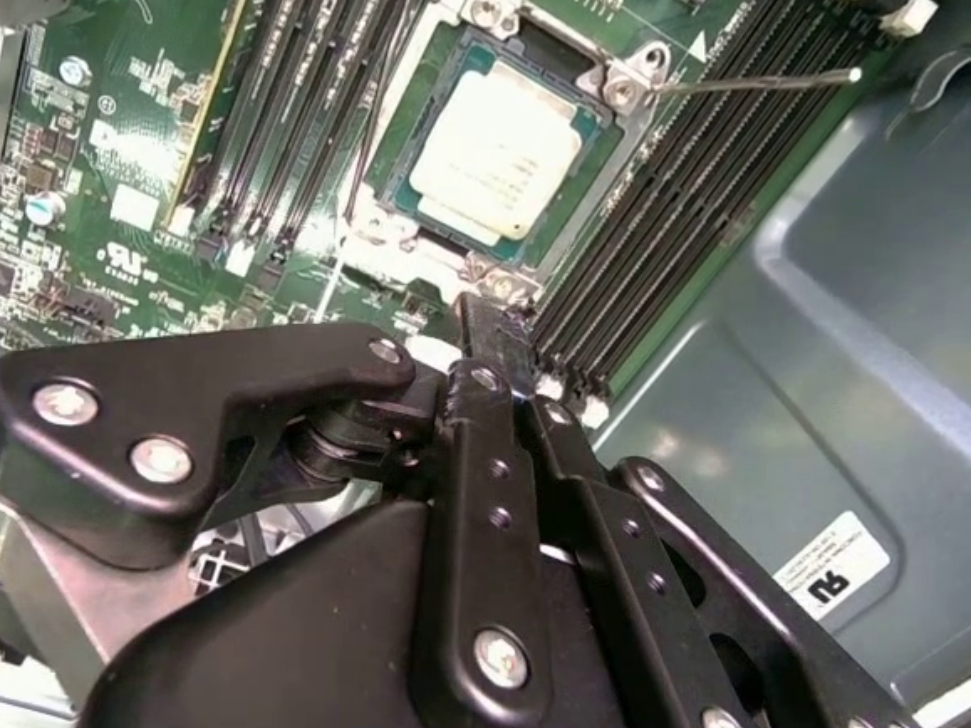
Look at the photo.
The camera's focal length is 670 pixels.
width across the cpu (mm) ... 42
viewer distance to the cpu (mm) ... 200
